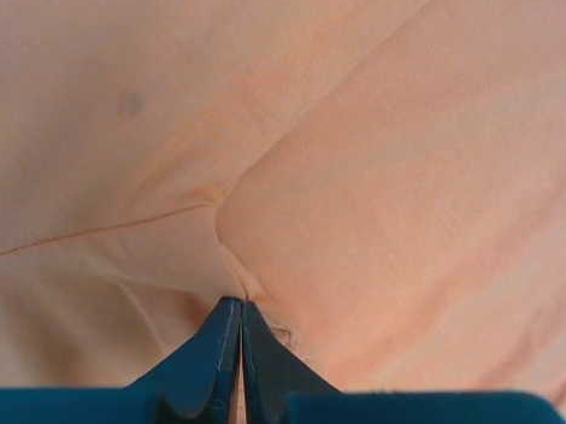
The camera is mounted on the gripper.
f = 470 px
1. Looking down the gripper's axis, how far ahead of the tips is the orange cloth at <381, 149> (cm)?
3.9 cm.
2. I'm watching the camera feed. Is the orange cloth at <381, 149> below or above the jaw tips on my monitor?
Above.
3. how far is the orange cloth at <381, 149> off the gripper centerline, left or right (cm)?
Right 4.5 cm.
